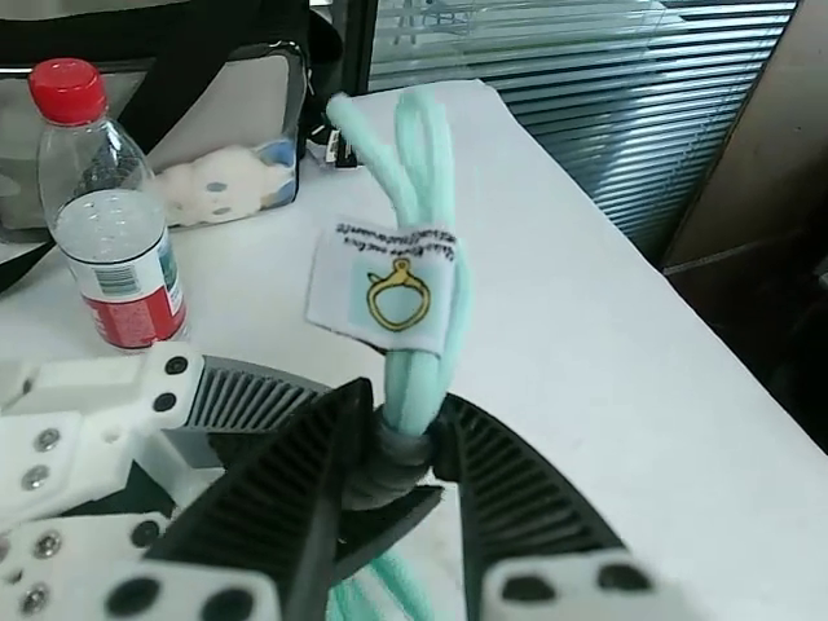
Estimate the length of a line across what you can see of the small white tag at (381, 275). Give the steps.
True size: about 2.4 cm
Opposite edges: (375, 346), (386, 229)
Size in the image = sqrt((386 - 375)^2 + (346 - 229)^2) = 118 px
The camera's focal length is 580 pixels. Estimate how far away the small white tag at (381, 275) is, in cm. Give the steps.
Distance from the camera = focal length * true size / size in the image = 580 * 2.4 / 118 = 11.8 cm
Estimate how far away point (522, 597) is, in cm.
7.2
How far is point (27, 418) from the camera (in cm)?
13.2
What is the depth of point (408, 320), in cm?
11.4
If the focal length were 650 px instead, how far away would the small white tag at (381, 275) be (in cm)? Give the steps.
Distance from the camera = focal length * true size / size in the image = 650 * 2.4 / 118 = 13.2 cm
